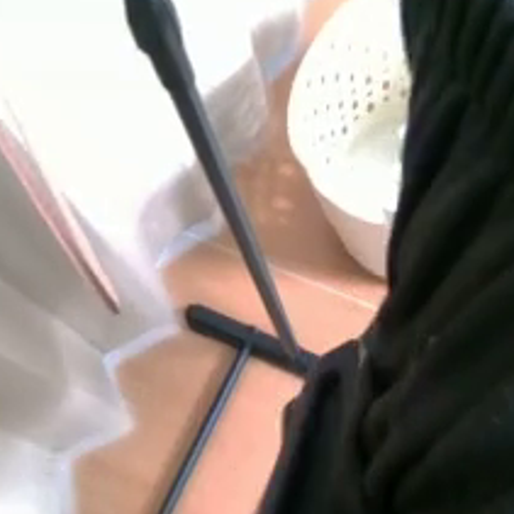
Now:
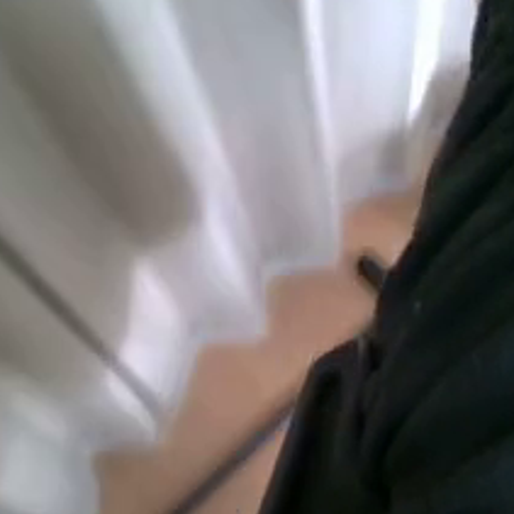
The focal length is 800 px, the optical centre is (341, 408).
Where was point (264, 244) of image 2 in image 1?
[96, 342]
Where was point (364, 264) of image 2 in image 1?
[195, 315]
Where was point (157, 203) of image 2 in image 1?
out of view
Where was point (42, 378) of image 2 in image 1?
out of view
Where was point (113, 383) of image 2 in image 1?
out of view
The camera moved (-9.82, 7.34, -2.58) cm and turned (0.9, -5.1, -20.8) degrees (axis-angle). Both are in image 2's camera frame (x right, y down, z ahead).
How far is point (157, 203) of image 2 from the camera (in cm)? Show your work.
Match in image 1: out of view, so can't triangulate
Depth by eye ≈ 100.5 cm
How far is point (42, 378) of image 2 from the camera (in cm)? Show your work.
Match in image 1: out of view, so can't triangulate
Depth by eye ≈ 107.7 cm
